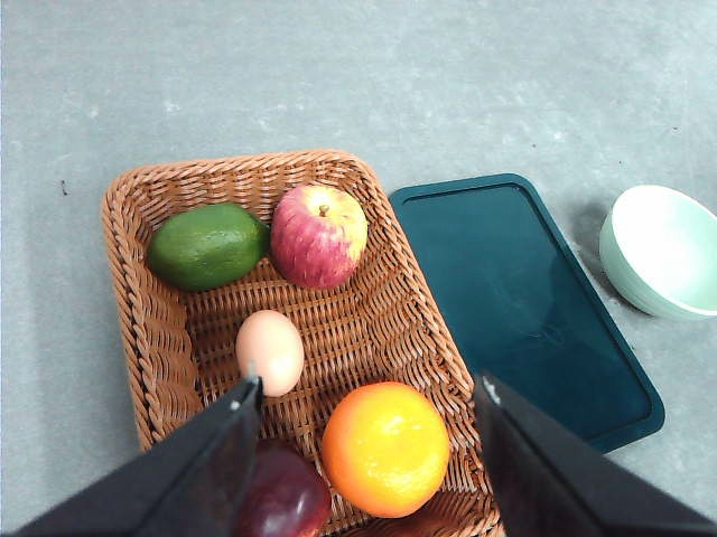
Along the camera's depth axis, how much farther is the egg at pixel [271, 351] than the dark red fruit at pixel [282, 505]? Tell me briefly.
Roughly 61mm farther from the camera.
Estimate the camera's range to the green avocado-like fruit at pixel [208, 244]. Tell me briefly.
About 343mm from the camera.
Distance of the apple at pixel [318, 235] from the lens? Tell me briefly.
Looks like 346mm.
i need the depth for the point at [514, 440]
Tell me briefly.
The camera is 97mm from the point at [514, 440].
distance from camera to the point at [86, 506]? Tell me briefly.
Approximately 73mm.
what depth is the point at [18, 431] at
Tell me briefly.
Close to 315mm.
